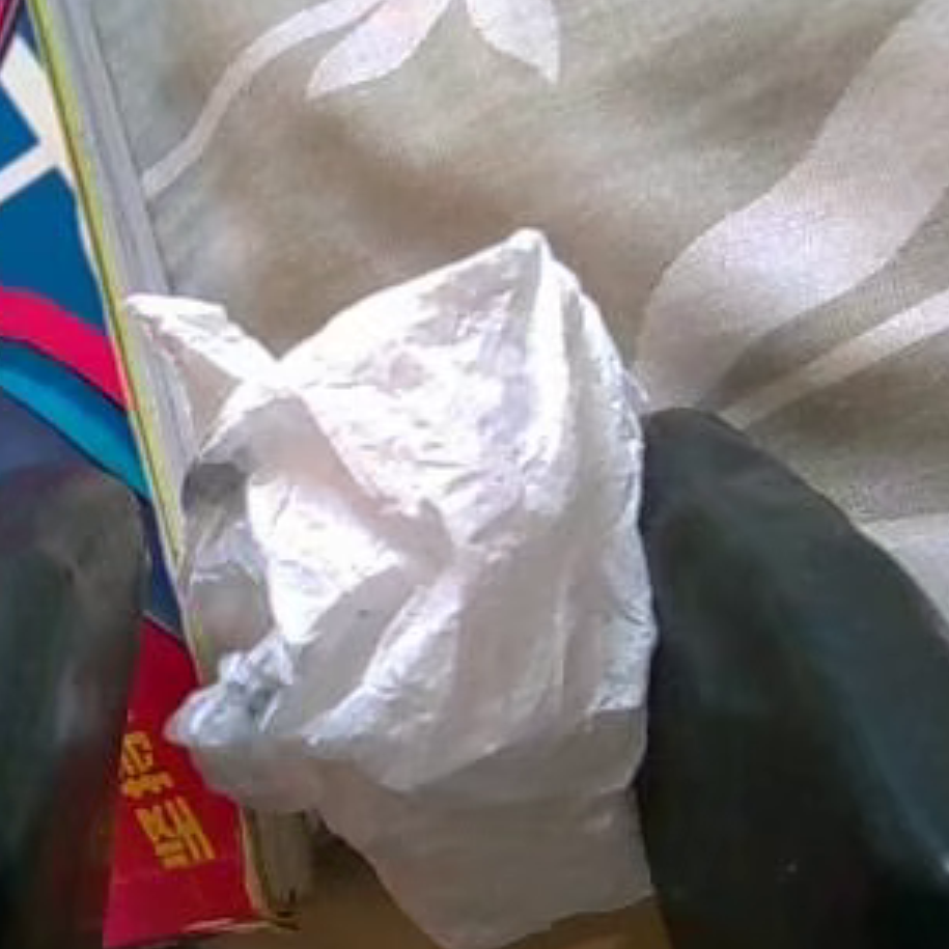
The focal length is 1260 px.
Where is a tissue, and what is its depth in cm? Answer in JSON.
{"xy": [418, 580], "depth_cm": 8.4}
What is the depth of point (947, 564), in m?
0.094
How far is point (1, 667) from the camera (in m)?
0.066
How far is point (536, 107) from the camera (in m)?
0.106
